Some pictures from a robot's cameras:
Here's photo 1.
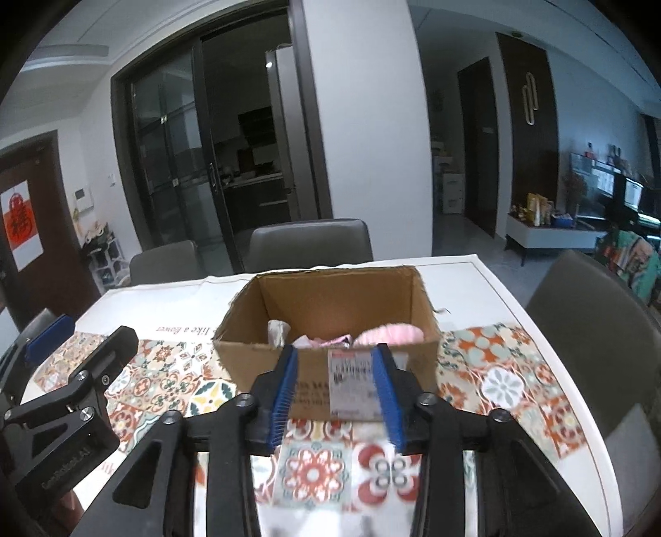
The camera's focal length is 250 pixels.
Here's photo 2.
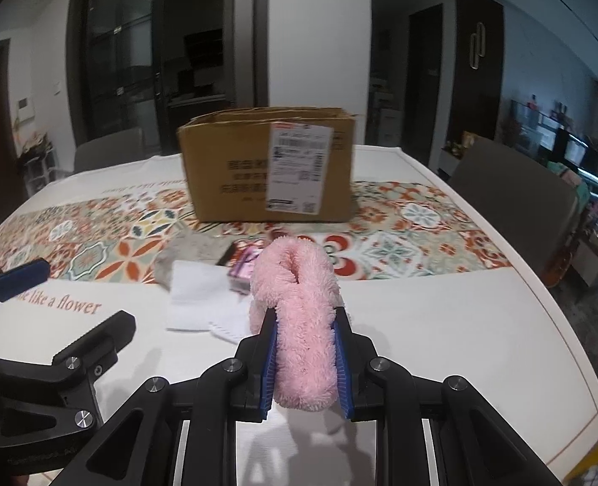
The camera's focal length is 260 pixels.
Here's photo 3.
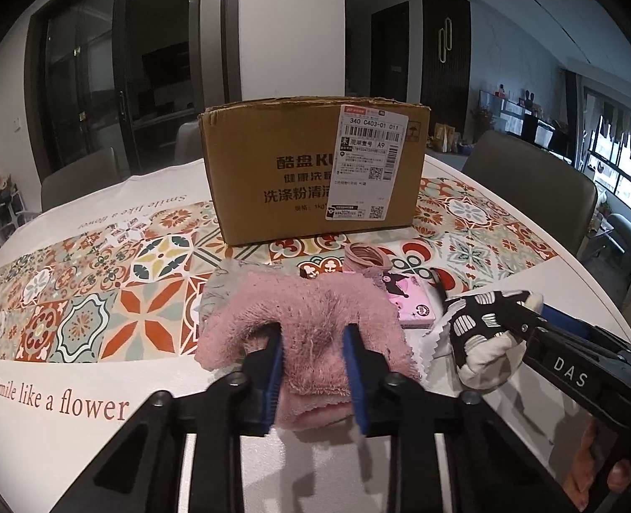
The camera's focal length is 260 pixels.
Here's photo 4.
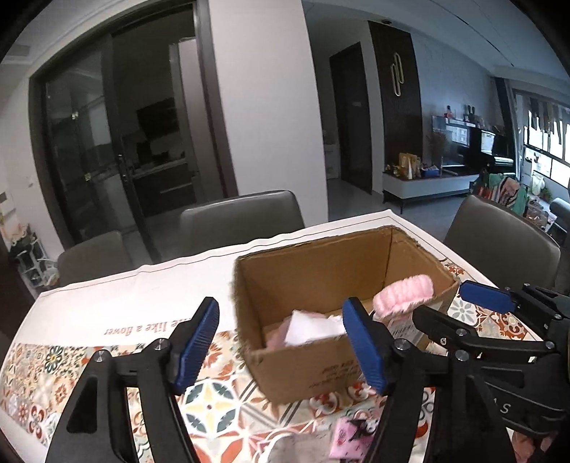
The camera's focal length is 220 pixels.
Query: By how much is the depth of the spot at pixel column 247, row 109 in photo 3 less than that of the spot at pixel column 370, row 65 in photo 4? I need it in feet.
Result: 5.6
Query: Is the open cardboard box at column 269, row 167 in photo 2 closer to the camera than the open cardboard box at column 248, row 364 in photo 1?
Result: No.
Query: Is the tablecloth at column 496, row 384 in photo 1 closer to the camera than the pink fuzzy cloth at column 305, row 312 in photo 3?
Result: No.
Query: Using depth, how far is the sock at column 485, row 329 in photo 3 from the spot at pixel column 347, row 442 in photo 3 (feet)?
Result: 0.4
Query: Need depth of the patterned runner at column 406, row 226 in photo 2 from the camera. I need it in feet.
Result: 1.2
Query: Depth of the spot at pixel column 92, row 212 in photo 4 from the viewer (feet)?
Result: 4.0
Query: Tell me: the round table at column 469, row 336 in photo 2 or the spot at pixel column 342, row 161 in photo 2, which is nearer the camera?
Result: round table at column 469, row 336 in photo 2
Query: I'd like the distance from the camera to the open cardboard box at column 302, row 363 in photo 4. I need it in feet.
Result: 0.6
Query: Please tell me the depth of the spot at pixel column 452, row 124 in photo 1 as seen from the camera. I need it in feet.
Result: 9.1
